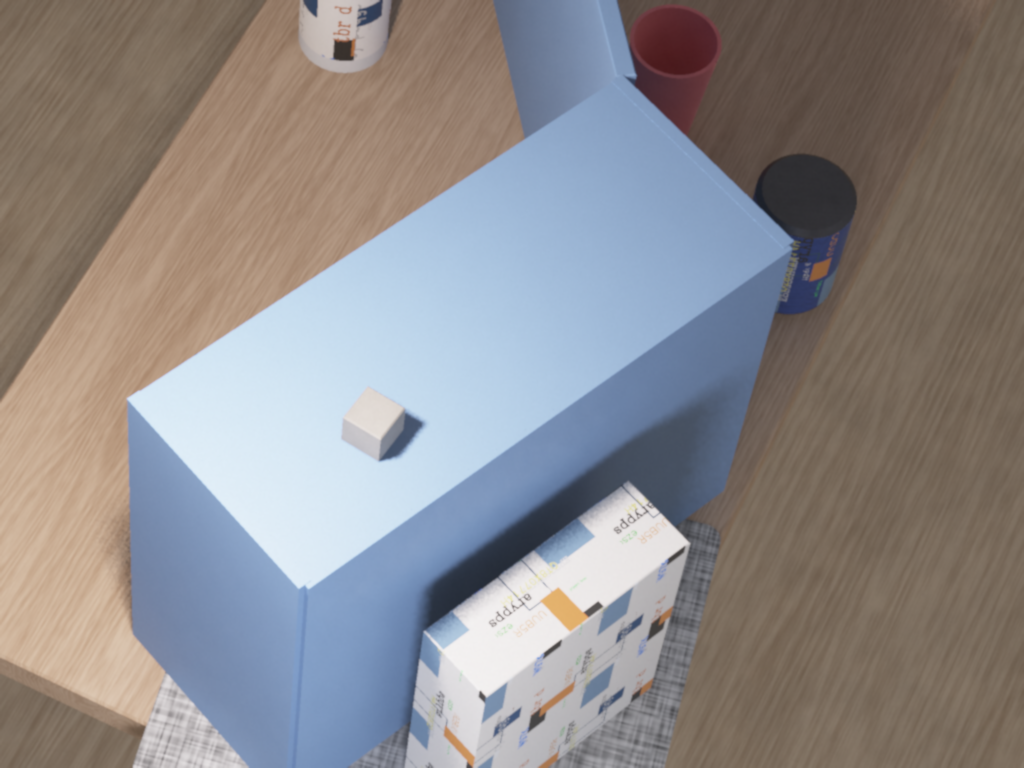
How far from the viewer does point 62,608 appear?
2.29m

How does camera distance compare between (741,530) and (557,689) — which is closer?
(557,689)

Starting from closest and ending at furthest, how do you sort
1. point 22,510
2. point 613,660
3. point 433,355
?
point 433,355 < point 613,660 < point 22,510

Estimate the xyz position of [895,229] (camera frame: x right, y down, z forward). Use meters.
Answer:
(0.422, -0.170, 3.659)

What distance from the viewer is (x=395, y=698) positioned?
2.22 meters

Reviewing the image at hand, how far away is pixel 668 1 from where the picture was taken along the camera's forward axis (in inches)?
103.10

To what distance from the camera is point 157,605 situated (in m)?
2.21

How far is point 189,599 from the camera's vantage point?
7.031 feet

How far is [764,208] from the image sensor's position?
7.839 feet

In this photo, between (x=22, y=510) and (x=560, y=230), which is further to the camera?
(x=22, y=510)

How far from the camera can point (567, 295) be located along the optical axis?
209.0cm

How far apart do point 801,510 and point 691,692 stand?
0.813ft

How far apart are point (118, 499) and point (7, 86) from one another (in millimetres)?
1404

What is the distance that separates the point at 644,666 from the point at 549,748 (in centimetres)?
8.6

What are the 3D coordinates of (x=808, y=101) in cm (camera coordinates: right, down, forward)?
(23.0, -21.9, 257.9)

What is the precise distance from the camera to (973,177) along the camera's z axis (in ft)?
12.16

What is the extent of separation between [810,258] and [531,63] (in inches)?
10.17
